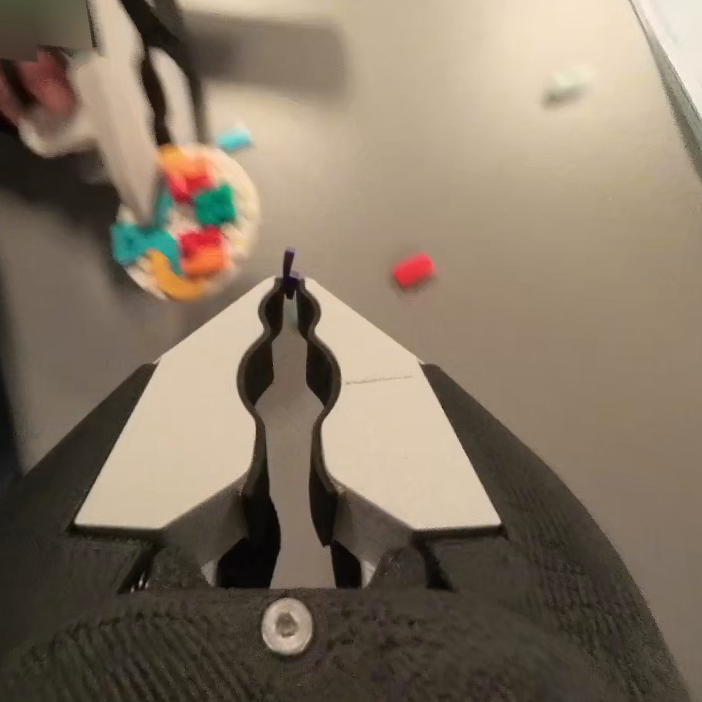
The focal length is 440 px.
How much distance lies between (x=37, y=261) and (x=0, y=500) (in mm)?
150

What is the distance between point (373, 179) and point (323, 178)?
0.081 ft

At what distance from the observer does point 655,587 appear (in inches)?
7.28

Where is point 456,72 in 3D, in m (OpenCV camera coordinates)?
(0.051, -0.139, 0.219)

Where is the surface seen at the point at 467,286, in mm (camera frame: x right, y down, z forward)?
(50, -30, 204)

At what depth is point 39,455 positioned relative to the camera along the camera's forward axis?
203 millimetres

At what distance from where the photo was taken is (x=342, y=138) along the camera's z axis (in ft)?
0.714

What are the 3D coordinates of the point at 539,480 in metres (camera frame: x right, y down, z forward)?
(0.029, 0.021, 0.078)

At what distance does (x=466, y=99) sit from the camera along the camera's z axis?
0.216 metres

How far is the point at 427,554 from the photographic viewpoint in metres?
0.066

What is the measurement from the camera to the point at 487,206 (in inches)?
8.20

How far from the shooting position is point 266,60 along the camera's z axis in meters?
0.227

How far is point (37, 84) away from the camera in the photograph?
6.15 inches

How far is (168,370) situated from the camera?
9.1 centimetres
